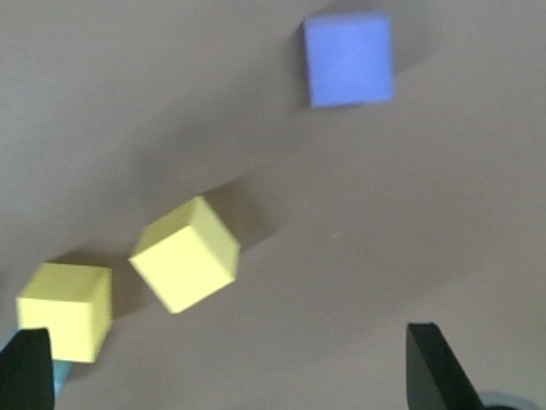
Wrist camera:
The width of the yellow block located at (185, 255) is 8 cm.
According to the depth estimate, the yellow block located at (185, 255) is 49 cm from the camera.
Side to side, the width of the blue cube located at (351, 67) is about 6 cm.
